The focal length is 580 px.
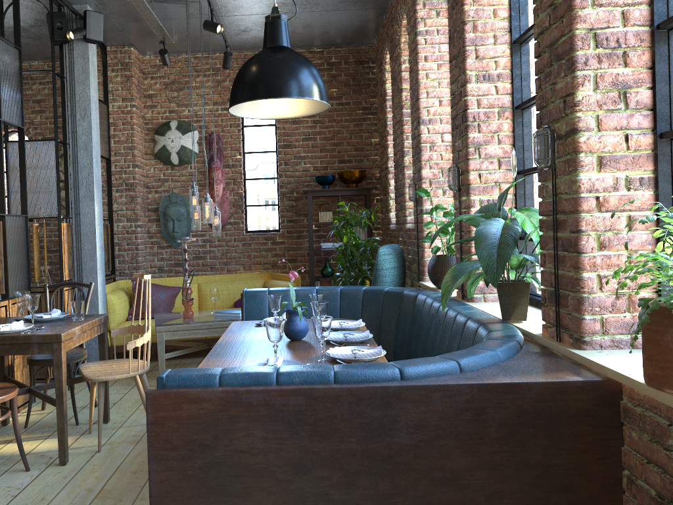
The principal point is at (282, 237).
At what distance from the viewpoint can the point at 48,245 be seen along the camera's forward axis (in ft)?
22.2

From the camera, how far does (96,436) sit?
11.8 ft

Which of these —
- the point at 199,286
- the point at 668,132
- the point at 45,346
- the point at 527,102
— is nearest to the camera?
the point at 668,132

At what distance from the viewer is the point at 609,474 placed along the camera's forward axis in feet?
5.39

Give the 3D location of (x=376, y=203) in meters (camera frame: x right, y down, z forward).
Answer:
(1.09, -0.39, 6.62)

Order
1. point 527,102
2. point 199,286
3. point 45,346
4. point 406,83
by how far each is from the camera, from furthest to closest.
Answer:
point 199,286, point 406,83, point 45,346, point 527,102

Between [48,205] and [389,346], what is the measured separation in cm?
311

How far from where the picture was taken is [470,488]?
166cm

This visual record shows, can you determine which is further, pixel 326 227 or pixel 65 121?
pixel 326 227

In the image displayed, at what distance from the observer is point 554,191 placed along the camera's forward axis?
2.02 m

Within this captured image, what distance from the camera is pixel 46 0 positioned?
507 centimetres

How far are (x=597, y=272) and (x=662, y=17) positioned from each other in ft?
2.71

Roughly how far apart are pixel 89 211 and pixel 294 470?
4048 mm

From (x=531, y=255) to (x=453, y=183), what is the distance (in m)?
0.96

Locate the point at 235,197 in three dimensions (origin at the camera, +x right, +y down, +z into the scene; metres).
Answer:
(-0.53, -0.46, 6.68)

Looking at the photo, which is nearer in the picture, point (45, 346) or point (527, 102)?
point (527, 102)

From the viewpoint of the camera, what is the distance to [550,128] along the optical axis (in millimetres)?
1986

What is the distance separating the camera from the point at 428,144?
4.29 meters

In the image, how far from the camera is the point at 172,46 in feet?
21.1

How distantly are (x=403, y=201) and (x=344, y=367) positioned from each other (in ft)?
11.4

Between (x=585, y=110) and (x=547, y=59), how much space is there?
291mm

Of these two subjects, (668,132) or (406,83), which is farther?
(406,83)

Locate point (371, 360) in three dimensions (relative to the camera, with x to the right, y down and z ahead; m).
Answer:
(0.38, 0.52, 2.48)
